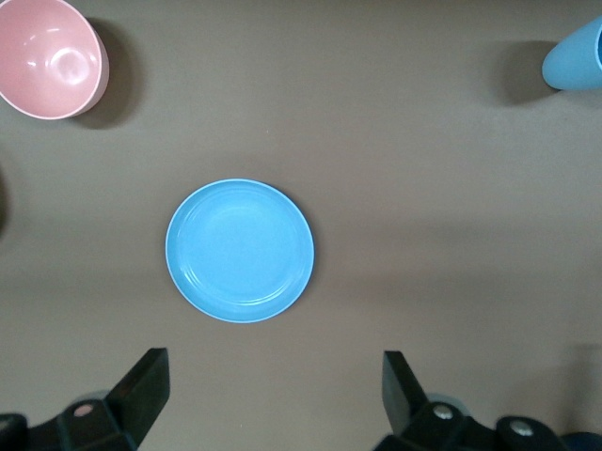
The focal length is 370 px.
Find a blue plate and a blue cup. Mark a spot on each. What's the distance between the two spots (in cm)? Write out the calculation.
Blue plate: at (239, 243), depth ≈ 50.5 cm
Blue cup: at (571, 66), depth ≈ 40.4 cm
Gap across the image ≈ 43.9 cm
Depth gap = 50.5 - 40.4 = 10.1 cm
Straight-line distance = √(gap across the image² + depth gap²) = √(43.9² + 10.1²) = 45.0 cm
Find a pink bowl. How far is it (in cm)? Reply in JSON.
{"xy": [53, 54], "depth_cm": 45.3}
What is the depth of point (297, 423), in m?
0.562
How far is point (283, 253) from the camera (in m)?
0.505
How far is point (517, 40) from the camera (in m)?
0.453
